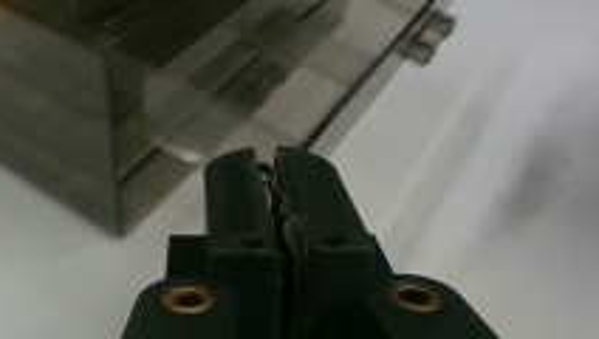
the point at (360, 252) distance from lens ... 7.8 cm
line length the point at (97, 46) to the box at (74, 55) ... 1.4 cm
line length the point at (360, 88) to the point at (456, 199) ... 12.9 cm
